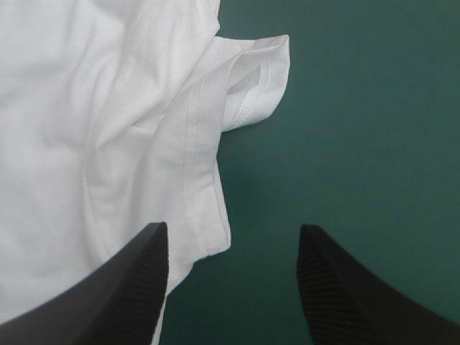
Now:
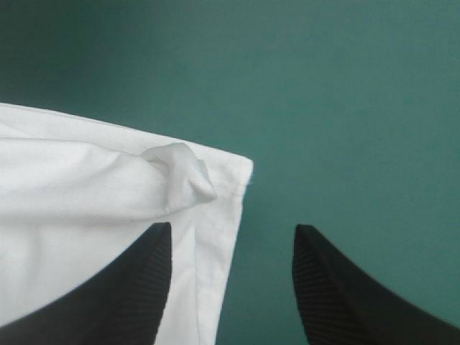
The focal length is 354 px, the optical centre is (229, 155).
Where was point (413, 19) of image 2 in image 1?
out of view
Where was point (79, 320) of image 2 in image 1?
on the gripper
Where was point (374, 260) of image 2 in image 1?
[352, 31]
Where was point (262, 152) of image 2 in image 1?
out of view
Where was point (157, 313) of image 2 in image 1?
on the gripper
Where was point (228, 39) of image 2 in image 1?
out of view
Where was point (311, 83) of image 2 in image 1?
out of view
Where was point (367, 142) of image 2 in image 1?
out of view
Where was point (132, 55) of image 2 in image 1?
out of view
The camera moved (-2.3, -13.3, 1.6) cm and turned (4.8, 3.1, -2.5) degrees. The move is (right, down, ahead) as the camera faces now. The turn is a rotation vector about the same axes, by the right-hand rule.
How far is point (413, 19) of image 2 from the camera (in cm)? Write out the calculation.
In image 1: out of view, so can't triangulate
Depth by eye ≈ 25.2 cm
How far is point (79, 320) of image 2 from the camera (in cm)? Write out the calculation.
In image 1: it moves with the camera, so can't triangulate
Depth by eye ≈ 6.6 cm
